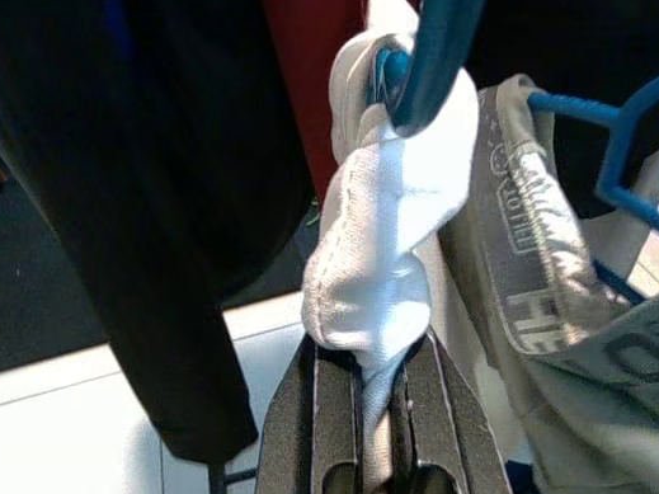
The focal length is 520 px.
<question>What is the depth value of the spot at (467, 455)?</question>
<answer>approximately 70 mm</answer>
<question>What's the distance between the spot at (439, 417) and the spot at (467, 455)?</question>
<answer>approximately 6 mm</answer>
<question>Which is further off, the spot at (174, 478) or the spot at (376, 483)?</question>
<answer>the spot at (174, 478)</answer>
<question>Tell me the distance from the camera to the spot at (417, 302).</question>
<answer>approximately 82 mm</answer>
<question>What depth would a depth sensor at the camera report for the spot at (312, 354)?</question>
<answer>approximately 80 mm</answer>
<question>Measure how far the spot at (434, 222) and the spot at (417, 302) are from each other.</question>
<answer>approximately 13 mm</answer>
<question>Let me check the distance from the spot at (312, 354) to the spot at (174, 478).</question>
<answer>approximately 940 mm</answer>
